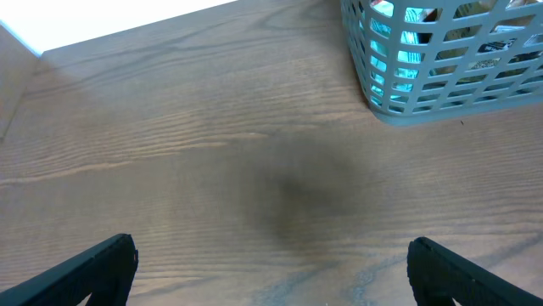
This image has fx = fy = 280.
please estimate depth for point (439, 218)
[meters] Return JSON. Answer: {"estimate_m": 0.308}
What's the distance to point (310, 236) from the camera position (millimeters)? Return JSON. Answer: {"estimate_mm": 328}
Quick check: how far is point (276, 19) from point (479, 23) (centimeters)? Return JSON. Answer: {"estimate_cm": 38.7}
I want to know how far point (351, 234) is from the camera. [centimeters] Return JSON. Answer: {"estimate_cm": 32.0}
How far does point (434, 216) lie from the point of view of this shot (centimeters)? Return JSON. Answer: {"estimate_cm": 31.0}
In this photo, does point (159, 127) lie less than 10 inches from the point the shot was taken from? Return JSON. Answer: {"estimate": false}
